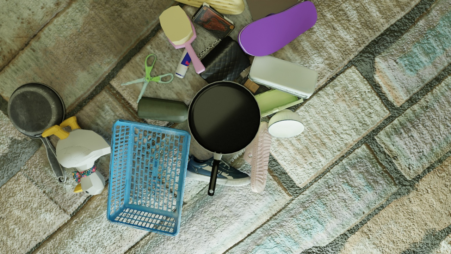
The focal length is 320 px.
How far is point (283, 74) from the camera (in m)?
0.96
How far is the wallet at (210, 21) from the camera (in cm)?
100.1
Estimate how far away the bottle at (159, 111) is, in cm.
106.4
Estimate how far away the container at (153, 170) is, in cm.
108.2
